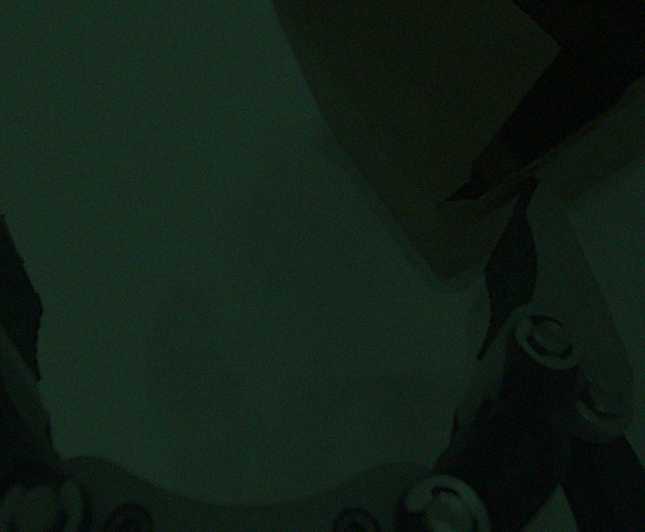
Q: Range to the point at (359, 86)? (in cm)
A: 12.9cm or so.
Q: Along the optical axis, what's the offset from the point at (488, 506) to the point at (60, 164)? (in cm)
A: The gap is 15.8cm.
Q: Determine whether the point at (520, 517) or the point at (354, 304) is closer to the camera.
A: The point at (520, 517) is closer to the camera.
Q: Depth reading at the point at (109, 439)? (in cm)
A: That's 21.0cm.
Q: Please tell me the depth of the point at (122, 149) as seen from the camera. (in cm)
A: 23.2cm, roughly.
